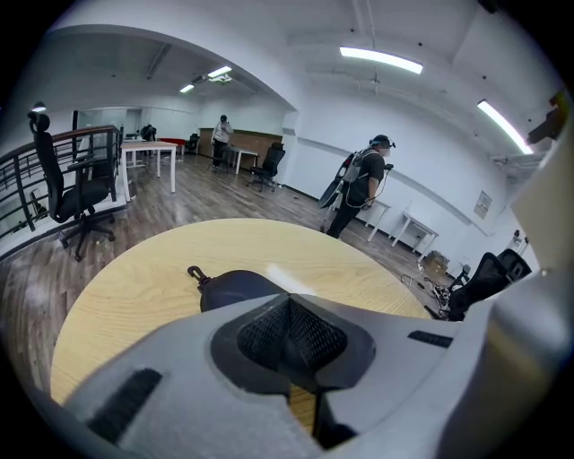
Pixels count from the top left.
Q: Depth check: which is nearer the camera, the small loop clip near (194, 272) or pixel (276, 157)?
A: the small loop clip near (194, 272)
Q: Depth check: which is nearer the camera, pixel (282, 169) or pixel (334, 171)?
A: pixel (334, 171)
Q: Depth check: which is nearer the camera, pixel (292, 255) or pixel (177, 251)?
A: pixel (177, 251)
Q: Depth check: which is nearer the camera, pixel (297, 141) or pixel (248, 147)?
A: pixel (297, 141)
